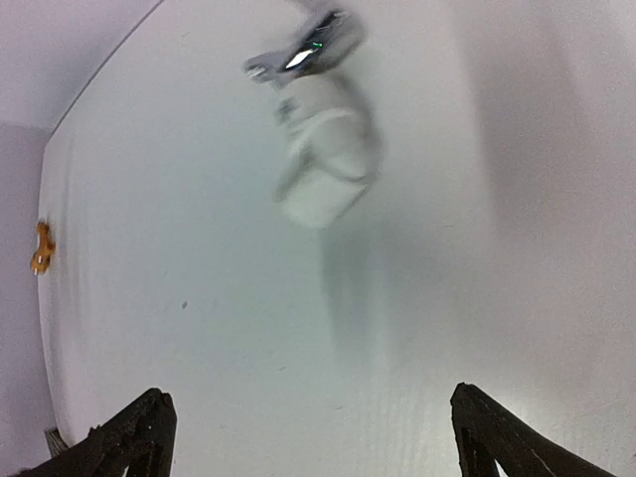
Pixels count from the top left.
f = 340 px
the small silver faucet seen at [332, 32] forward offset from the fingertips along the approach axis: 5 inches
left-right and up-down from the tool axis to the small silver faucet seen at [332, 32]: 0 inches to the right, 4 inches up
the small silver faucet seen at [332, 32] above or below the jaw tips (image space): above
